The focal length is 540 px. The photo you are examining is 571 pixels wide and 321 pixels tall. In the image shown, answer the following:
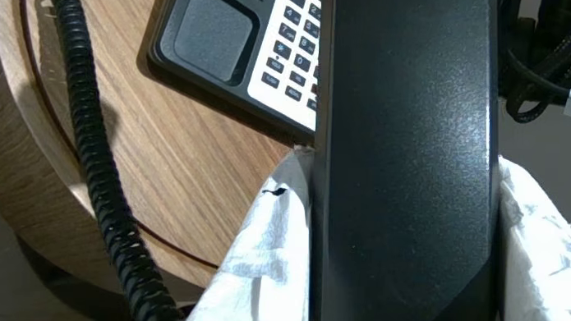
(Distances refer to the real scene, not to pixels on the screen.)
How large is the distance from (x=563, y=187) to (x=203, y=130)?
32.62 inches

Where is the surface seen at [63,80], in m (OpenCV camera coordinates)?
(-0.130, -0.047, 0.339)

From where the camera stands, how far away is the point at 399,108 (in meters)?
0.096

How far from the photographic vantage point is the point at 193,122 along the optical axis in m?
0.380

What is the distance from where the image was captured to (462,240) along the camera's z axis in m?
0.090

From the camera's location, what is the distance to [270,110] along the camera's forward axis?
0.401 metres

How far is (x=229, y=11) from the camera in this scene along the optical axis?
15.39 inches

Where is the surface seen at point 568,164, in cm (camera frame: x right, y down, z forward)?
(54.2, 0.6, 96.8)

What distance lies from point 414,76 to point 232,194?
300mm

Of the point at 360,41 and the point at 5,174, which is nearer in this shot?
the point at 360,41

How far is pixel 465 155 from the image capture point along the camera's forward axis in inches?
3.65

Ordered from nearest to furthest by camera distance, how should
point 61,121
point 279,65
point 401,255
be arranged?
point 401,255
point 61,121
point 279,65

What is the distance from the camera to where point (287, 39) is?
42.0 centimetres

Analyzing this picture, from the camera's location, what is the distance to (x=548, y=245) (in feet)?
0.256

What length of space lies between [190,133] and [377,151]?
0.962 ft

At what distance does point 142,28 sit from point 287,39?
4.16 inches

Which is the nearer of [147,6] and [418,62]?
[418,62]
